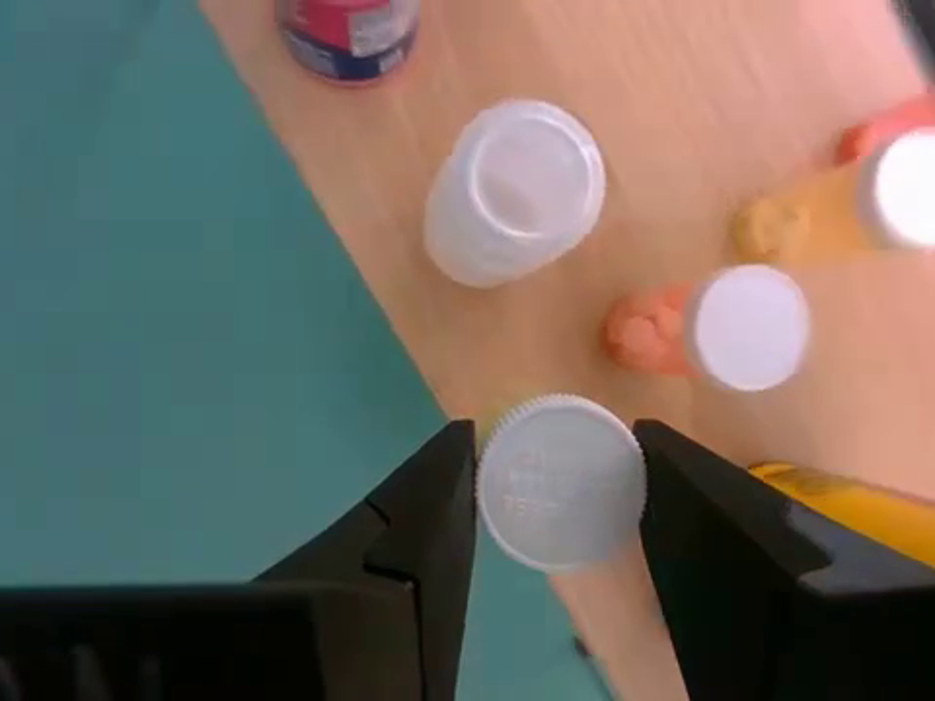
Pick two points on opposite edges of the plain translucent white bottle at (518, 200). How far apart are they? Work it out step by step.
Physical size ≈ 3.1 cm
Endpoints: (447, 160), (582, 237)
Size in the image = √((582 - 447)² + (237 - 160)²) = 155 px
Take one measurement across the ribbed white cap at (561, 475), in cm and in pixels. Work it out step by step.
Physical size ≈ 2.6 cm
Endpoints: (561, 394), (561, 569)
Size in the image = 569 - 394 = 175 px
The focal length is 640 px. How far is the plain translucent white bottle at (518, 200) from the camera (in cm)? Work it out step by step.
Depth = focal length × physical size / size in the image = 640 × 3.1 / 155 = 12.8 cm
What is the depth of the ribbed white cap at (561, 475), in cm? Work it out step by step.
Depth = focal length × physical size / size in the image = 640 × 2.6 / 175 = 9.5 cm
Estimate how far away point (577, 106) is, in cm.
18.9
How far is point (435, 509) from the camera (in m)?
0.07
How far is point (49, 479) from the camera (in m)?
0.17
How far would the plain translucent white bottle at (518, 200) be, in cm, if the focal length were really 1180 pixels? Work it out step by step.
Depth = focal length × physical size / size in the image = 1180 × 3.1 / 155 = 23.6 cm
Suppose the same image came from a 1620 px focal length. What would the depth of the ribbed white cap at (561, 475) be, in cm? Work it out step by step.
Depth = focal length × physical size / size in the image = 1620 × 2.6 / 175 = 24.1 cm
